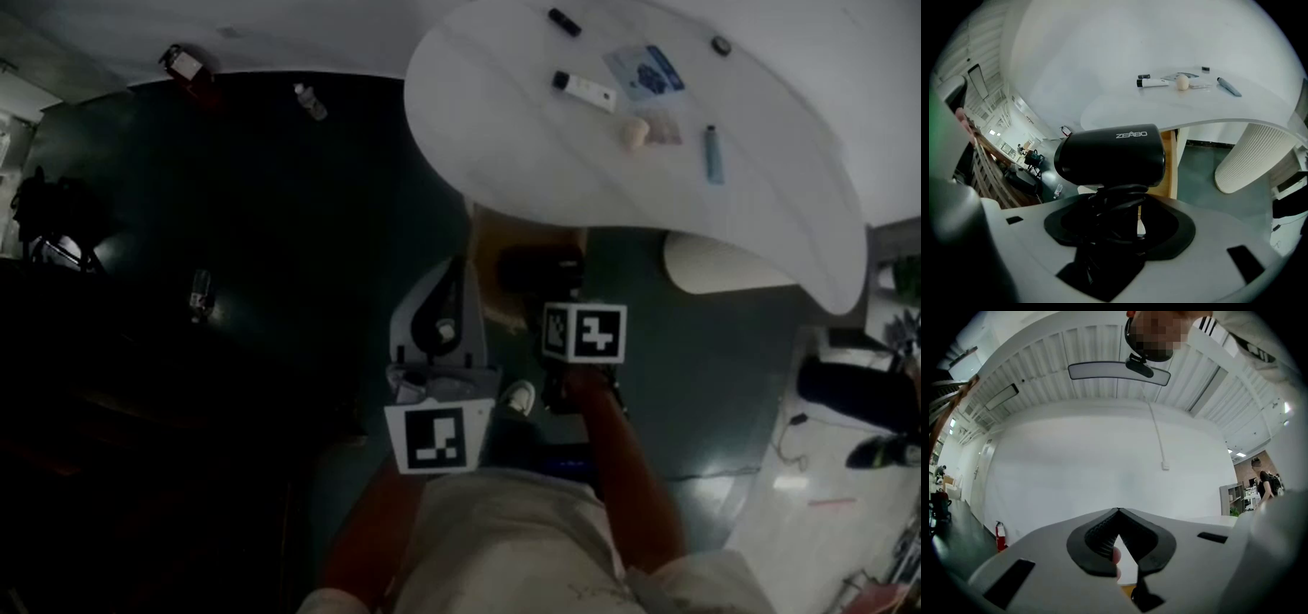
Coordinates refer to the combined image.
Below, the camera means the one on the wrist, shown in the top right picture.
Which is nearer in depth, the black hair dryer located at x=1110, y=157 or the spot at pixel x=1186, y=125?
the black hair dryer located at x=1110, y=157

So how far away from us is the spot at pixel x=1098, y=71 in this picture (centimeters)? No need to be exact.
61 centimeters

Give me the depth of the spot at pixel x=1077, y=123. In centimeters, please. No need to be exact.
137 centimeters

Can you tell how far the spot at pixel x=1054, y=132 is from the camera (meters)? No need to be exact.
2.12 meters

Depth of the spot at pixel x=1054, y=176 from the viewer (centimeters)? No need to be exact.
153 centimeters

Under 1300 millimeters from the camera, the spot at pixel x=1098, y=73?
yep

